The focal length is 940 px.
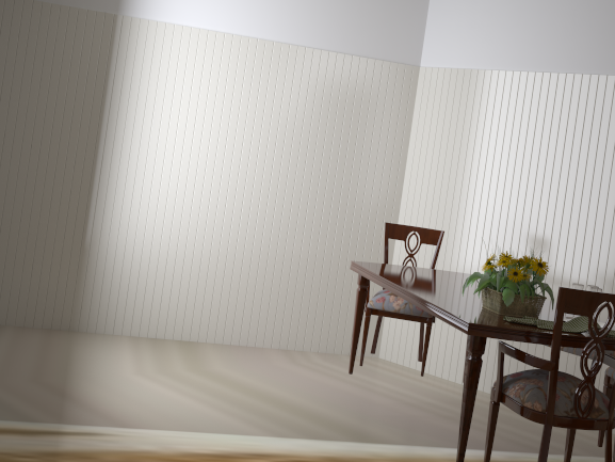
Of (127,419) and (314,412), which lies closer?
(127,419)

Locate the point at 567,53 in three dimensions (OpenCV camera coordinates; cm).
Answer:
(153, -104, 541)

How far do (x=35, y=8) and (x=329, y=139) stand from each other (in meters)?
1.97

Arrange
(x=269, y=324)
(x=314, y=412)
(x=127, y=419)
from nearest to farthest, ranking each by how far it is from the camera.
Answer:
(x=127, y=419), (x=314, y=412), (x=269, y=324)

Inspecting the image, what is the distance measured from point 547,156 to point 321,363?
73.8 inches

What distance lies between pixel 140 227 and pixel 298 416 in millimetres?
1836

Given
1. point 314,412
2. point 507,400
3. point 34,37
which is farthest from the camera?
point 34,37

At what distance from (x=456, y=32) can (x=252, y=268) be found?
2.01 m

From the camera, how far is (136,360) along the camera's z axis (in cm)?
536

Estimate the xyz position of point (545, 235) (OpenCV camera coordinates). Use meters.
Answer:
(1.39, 0.03, 5.47)

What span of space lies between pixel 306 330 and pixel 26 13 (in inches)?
103

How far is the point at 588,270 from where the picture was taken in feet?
17.3

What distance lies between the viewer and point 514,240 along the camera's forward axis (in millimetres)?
5611

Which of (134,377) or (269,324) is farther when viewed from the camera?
(269,324)

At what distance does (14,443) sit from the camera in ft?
12.3

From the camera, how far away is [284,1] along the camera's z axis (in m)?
5.95

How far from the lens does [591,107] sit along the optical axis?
17.3 ft

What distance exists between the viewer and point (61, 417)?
4.15 metres

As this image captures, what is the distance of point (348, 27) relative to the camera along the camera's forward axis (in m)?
6.05

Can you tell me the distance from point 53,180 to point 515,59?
2900 mm

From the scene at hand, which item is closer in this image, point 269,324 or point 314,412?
point 314,412

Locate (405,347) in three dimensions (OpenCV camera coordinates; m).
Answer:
(0.64, 0.75, 6.17)

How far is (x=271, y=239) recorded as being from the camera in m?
6.08
